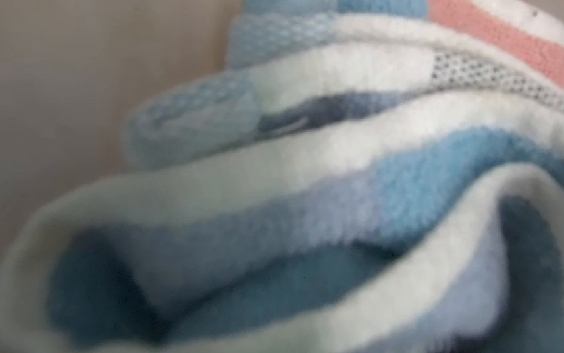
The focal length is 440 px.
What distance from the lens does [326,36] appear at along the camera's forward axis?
6.4cm

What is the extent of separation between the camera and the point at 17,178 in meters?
0.099

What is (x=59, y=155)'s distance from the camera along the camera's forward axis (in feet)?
0.337

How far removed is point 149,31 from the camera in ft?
0.355

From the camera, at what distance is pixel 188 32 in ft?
0.371

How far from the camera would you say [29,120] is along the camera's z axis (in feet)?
0.324

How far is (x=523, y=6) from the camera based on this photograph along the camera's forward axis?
0.093m

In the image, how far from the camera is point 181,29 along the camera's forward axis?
0.112m

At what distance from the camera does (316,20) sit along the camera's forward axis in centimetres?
6.4
